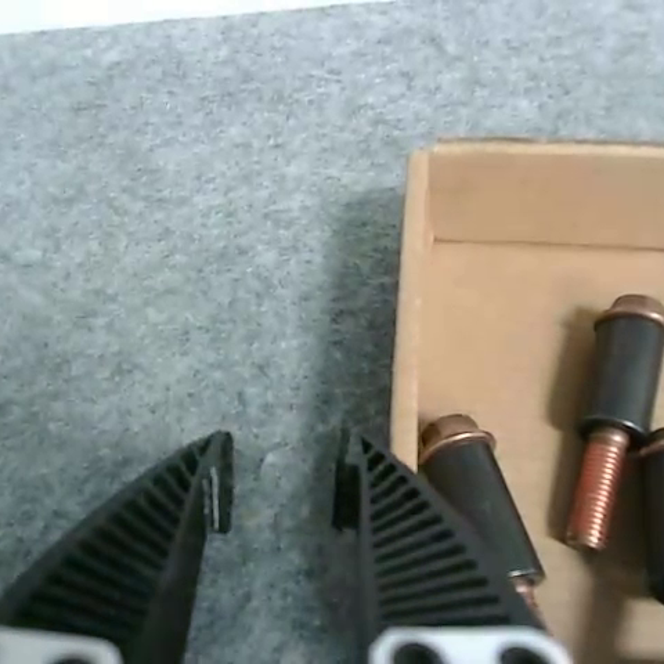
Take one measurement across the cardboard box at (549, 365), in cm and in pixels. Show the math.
Actual size ≈ 12.6 cm
Opposite edges: (542, 606), (557, 144)
Size in pixels = sqrt((557 - 542)^2 + (606 - 144)^2) = 462 px
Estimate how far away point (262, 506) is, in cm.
17.2
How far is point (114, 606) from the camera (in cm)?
8.0
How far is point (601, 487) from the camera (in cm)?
15.6
